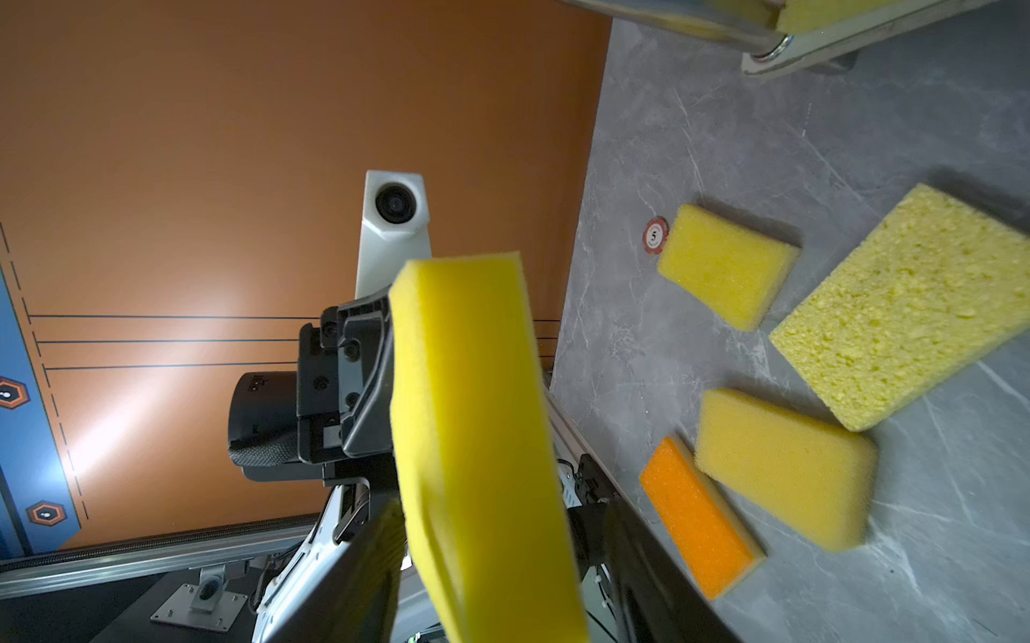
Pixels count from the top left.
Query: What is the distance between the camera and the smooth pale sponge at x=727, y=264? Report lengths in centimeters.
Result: 30.9 centimeters
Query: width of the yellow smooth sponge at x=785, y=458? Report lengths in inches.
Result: 2.8 inches
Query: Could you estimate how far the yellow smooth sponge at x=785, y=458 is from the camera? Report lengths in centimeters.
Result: 25.7 centimeters
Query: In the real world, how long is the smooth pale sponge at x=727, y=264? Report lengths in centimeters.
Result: 11.1 centimeters
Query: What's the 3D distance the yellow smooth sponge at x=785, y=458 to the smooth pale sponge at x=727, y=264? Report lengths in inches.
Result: 5.7 inches
